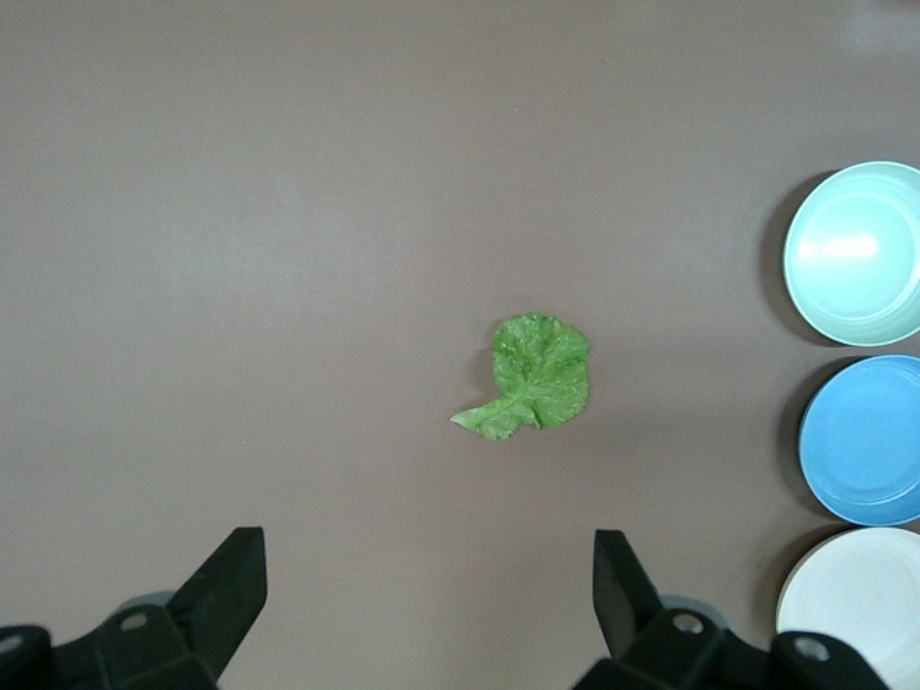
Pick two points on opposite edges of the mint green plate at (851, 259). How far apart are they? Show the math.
Actual span: about 19.1 cm
Opposite edges: (851, 167), (851, 344)
Apparent span = 344 - 167 = 177 px
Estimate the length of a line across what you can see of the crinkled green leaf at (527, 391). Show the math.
Actual span: about 14.3 cm
Opposite edges: (505, 437), (563, 323)
Apparent span = sqrt((563 - 505)^2 + (437 - 323)^2) = 128 px
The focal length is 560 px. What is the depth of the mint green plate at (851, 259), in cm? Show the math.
Distance from the camera = focal length * actual span / apparent span = 560 * 19.1 / 177 = 60.4 cm
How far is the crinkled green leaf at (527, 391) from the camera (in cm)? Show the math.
Distance from the camera = focal length * actual span / apparent span = 560 * 14.3 / 128 = 62.6 cm
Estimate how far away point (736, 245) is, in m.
0.618
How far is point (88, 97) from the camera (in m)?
0.583
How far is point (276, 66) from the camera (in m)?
0.585
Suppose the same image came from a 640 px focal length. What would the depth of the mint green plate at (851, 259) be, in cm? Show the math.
Distance from the camera = focal length * actual span / apparent span = 640 * 19.1 / 177 = 69.1 cm
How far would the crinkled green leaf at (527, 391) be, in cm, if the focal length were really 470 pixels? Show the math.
Distance from the camera = focal length * actual span / apparent span = 470 * 14.3 / 128 = 52.5 cm
